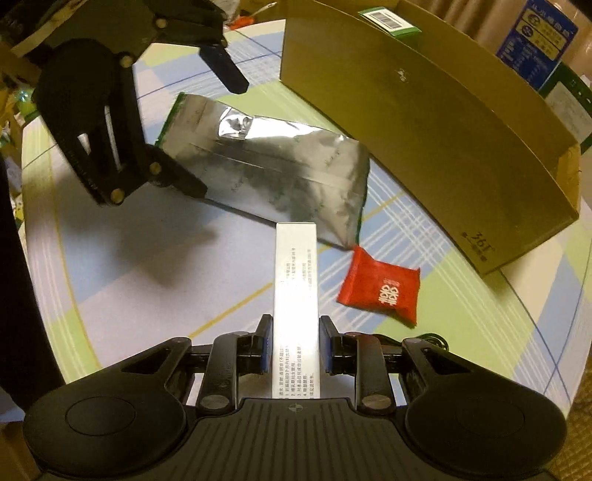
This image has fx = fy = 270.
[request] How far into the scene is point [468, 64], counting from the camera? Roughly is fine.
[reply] 0.25 m.
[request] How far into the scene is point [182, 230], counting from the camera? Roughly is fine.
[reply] 0.20 m.
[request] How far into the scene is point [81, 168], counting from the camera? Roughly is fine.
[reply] 0.09 m.
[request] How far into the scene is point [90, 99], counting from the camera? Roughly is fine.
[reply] 0.09 m.
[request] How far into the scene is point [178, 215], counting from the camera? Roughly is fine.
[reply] 0.21 m.
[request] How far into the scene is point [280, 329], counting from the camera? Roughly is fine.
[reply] 0.12 m.
